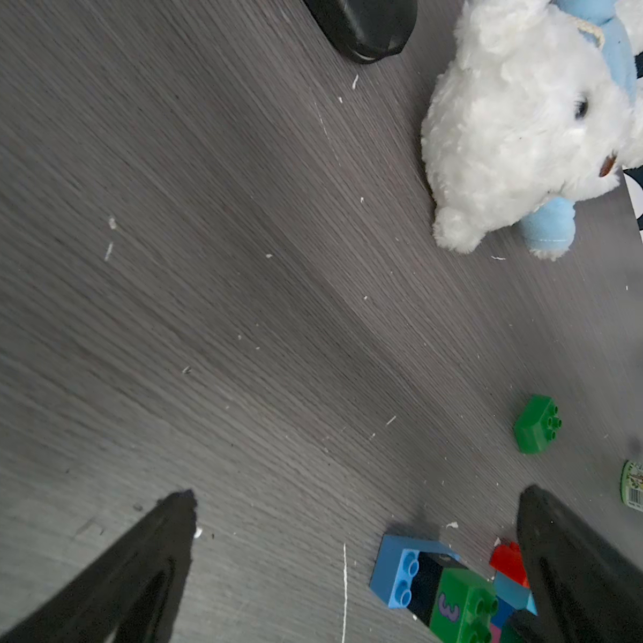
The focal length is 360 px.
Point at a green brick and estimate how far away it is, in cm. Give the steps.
Pixel: (466, 597)
Opposite edges: (435, 601), (494, 614)
Size in the image = √((494 − 435)² + (614 − 601)²) = 60 px
Actual size ≈ 3.4 cm
Distance = focal length × actual size / size in the image = 360 × 3.4 / 60 = 20.4 cm
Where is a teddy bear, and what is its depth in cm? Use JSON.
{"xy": [541, 117], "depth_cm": 18.7}
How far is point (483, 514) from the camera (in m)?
0.310
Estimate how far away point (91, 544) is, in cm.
14.2
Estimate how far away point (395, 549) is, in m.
0.229
